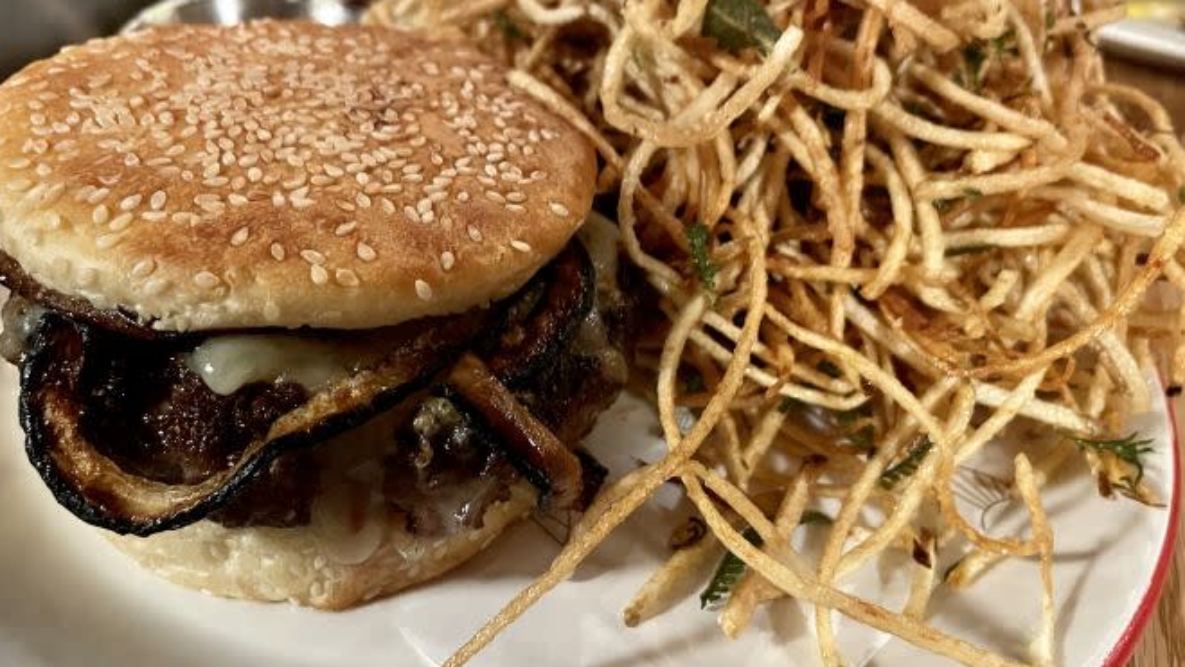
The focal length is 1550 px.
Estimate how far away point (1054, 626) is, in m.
0.277
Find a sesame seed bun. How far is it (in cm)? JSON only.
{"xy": [274, 177], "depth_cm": 27.4}
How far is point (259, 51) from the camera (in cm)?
31.6
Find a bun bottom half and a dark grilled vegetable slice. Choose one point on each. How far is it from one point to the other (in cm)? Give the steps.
Bun bottom half: at (319, 551), depth: about 27.5 cm
Dark grilled vegetable slice: at (243, 466), depth: about 25.5 cm
Difference in the image plane: about 2.0 cm
Depth difference = 27.5 - 25.5 = 2.0 cm
Straight-line distance = sqrt(difference in the image plane^2 + depth difference^2) = sqrt(2.0^2 + 2.0^2) = 2.8 cm
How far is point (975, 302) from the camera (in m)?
0.316
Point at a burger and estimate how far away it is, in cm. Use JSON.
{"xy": [295, 302], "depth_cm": 25.5}
